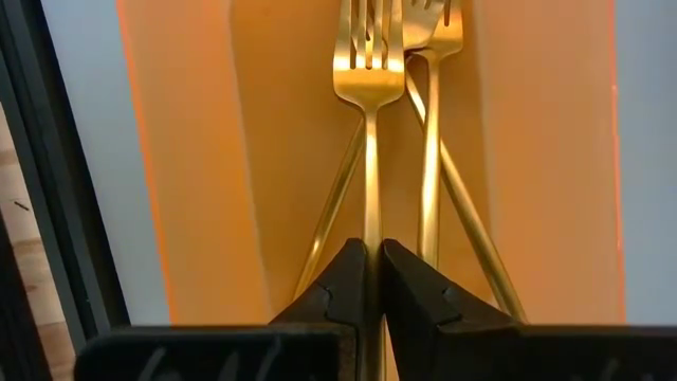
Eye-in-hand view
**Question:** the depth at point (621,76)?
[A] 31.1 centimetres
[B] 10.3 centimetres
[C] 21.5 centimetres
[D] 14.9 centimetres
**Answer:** D

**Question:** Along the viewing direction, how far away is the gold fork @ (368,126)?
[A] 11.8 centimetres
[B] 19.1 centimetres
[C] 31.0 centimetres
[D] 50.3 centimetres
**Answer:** A

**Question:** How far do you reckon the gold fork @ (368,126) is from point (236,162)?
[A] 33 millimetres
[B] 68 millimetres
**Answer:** B

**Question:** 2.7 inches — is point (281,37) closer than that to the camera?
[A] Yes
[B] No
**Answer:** B

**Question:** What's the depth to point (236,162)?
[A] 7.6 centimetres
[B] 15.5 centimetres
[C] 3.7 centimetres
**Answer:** B

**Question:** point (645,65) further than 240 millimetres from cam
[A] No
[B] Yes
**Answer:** A

